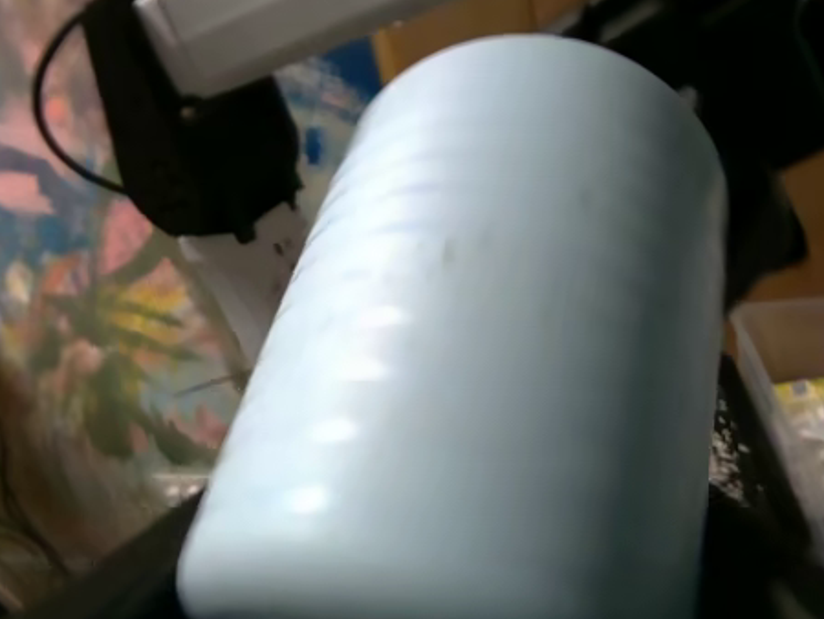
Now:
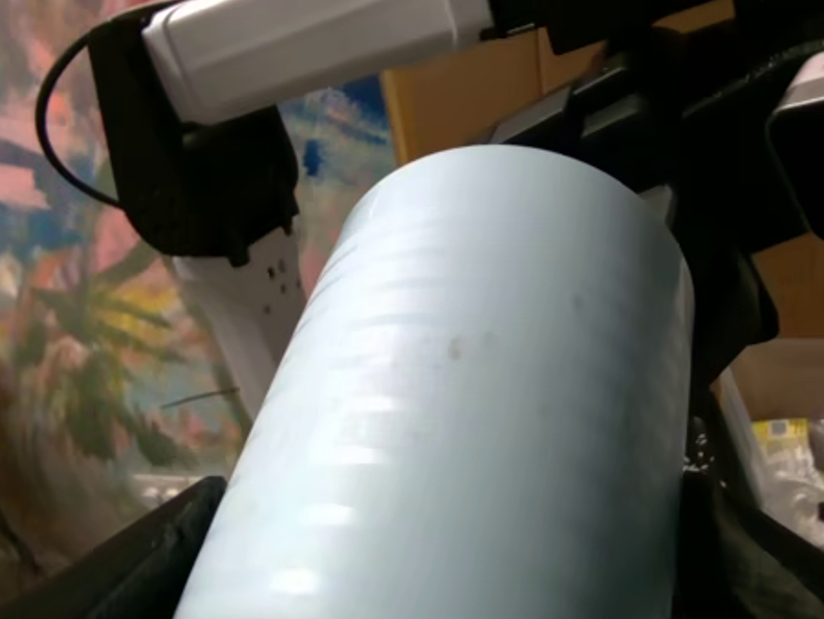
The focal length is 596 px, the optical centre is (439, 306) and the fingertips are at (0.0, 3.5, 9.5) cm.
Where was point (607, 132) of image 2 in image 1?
[626, 38]
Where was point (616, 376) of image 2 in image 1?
[632, 270]
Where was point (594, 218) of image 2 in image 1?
[607, 104]
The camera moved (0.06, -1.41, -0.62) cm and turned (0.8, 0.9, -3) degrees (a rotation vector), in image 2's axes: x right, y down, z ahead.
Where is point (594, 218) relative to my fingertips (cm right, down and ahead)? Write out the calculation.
In image 1: (607, 104)
Lens distortion: small
Without the rotation = (607, 104) rotated by (-0.8, -0.9, 3) degrees = (606, 123)
Disparity in y = 123 − 218 = -95 px
Pixels from centre = 123 − 306 = -183 px
Depth = (focal length × move down − pixels from centre × move ahead) ÷ disparity = (596 × (-1.41) − (-183) × (-0.62)) ÷ (-95) = (-840.36 − 113.46) ÷ (-95) = -953.82 ÷ (-95) = 10.0 cm
Right of the camera = (x − centre x) × depth ÷ focal length = (594 − 439) × 10.0 ÷ 596 = 2.6 cm
Down from the camera = (y − centre y) × depth ÷ focal length = (218 − 306) × 10.0 ÷ 596 = -1.5 cm
From the fingertips = (right, down, depth) − fingertips = (2.6, -1.5, 10.0) − (0.0, 3.5, 9.5) = (2.6, -5.0, 0.5) cm
If I closed now, would that point be between the fingertips? no
